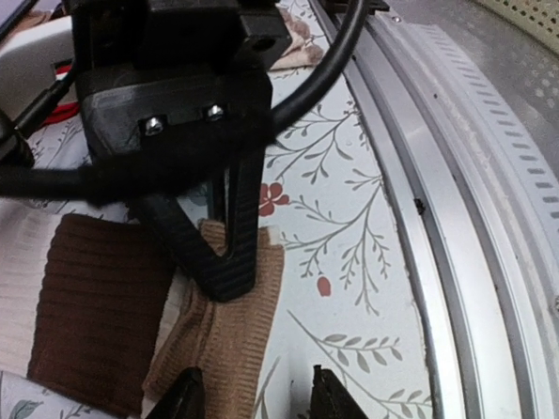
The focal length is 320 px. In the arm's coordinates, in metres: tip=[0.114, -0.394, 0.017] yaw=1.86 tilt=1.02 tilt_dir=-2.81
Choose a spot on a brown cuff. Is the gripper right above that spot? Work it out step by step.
Brown cuff: pixel (109, 274)
Where the gripper would land: (258, 384)
Error right in the image: about -0.061 m
Error up in the image: about 0.040 m
Image right, in the arm's axes = (cos(yaw), sin(yaw)) = (cos(1.86), sin(1.86)) = (-0.285, 0.958)
Image up, in the arm's axes = (-sin(yaw), cos(yaw)) = (-0.958, -0.285)
Move = error right * image right + error up * image up = -0.061 * (-0.285, 0.958) + 0.040 * (-0.958, -0.285) = (-0.021, -0.070) m
New position = tip + move = (0.114, -0.394) + (-0.021, -0.070) = (0.093, -0.464) m
Length of the move = sqrt((-0.021)^2 + (-0.070)^2) = 0.073 m
Lined up (within 0.02 m)? 0.073 >= 0.02, so no
